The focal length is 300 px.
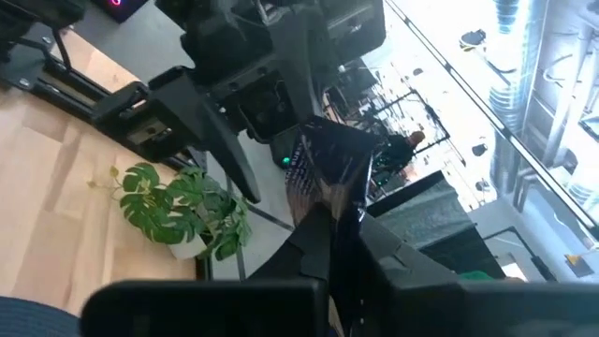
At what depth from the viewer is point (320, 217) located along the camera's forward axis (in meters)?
0.092

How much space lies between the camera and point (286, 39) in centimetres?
16.8

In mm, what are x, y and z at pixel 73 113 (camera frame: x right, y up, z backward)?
(-333, 80, -446)

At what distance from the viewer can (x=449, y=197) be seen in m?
3.722

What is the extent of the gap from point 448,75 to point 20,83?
4.221 metres

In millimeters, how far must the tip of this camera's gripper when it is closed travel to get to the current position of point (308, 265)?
46

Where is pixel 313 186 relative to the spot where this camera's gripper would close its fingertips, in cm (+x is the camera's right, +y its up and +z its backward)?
(-0.5, 1.2, -0.3)

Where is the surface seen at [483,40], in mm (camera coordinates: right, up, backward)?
(2085, 1438, -3418)

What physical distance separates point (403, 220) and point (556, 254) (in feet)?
5.125

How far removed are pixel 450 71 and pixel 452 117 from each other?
0.573 meters

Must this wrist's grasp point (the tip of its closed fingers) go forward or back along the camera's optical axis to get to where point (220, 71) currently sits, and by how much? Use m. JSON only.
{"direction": "forward", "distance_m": 0.075}

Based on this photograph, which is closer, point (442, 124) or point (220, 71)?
point (220, 71)

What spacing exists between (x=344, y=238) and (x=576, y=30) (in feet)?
11.936

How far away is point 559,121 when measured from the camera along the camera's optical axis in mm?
3107

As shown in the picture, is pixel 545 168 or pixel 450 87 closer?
pixel 545 168

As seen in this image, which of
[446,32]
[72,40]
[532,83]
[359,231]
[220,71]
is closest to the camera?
[359,231]

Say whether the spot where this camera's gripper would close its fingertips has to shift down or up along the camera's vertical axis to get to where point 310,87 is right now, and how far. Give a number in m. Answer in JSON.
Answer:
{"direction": "up", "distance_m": 0.063}

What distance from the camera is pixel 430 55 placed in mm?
3868

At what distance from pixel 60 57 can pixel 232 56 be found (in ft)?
1.379

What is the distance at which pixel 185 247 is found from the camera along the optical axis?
1.491 feet

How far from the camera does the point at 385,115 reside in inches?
156.76

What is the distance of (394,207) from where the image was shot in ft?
12.524

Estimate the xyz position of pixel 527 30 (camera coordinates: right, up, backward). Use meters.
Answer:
(2.173, 1.307, -2.874)

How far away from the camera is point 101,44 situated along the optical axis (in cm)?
170.2

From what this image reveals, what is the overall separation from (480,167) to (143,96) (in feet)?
13.603

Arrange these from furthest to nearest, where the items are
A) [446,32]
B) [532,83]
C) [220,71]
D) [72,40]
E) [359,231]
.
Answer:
[446,32] > [532,83] > [72,40] > [220,71] > [359,231]
